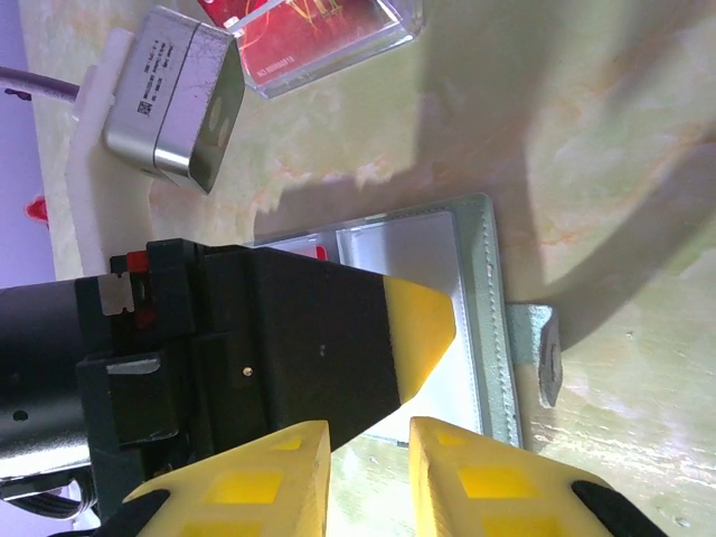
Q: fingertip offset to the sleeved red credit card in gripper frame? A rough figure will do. 29 mm to the left / 87 mm up / 148 mm forward
